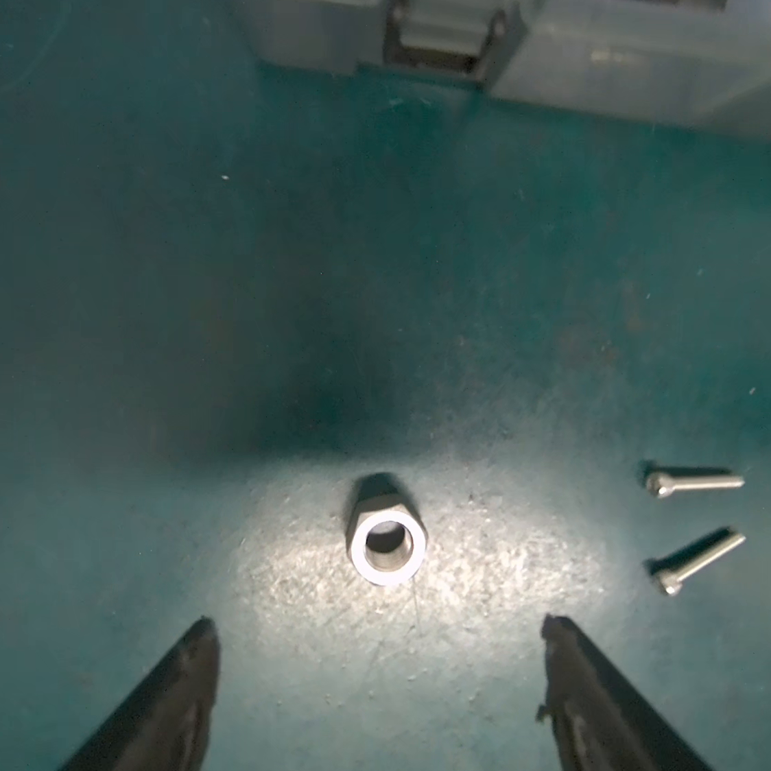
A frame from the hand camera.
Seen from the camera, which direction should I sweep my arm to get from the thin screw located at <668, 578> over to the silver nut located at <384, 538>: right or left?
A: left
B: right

A

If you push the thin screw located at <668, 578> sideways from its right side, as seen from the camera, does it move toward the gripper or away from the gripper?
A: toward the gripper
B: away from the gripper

A

